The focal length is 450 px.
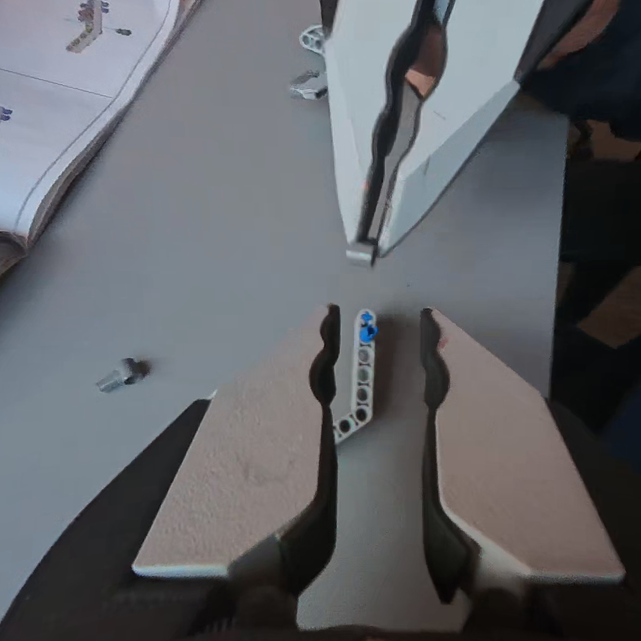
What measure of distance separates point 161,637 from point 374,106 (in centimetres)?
14.0

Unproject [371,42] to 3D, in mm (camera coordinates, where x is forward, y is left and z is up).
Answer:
(144, -18, 83)

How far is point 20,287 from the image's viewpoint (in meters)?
0.21

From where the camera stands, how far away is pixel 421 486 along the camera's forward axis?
171 millimetres

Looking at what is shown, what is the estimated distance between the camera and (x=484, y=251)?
22.4cm

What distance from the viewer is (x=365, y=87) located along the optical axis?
144 mm

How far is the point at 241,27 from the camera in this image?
0.30 meters

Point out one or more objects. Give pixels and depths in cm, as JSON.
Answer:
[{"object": "grey table", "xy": [222, 222], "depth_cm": 23.0}, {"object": "grey angled beam", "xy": [361, 378], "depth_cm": 18.6}, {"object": "loose grey pin", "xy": [122, 374], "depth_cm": 18.7}, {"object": "small grey pin", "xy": [361, 253], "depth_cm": 14.8}]

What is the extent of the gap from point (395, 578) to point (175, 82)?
271mm

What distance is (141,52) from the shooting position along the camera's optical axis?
28.0cm

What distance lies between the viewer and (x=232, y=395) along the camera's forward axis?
0.10 m

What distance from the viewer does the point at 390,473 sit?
0.17 m

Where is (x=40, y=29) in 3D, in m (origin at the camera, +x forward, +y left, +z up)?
(0.286, 0.146, 0.156)
